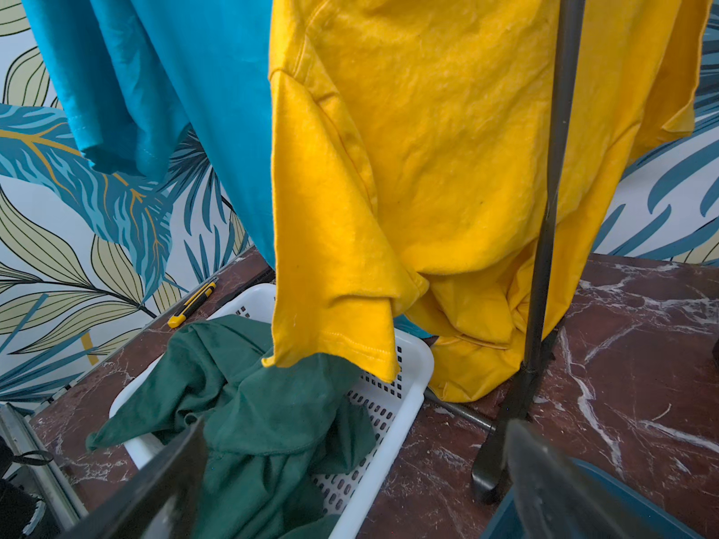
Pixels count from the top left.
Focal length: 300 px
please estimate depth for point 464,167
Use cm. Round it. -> 24 cm.
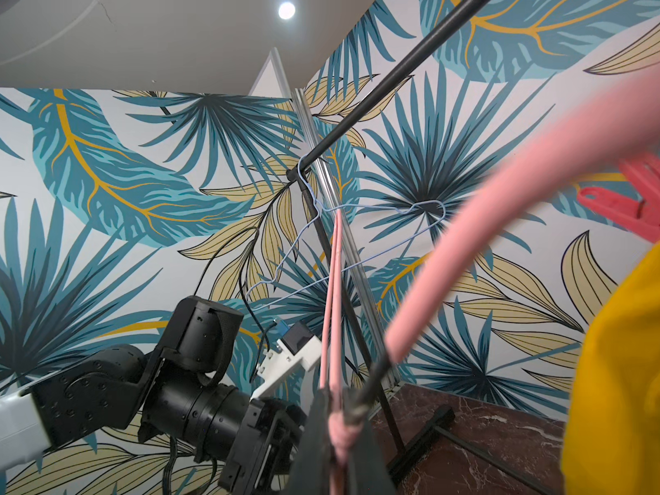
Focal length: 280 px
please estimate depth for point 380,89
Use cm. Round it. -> 33 cm.
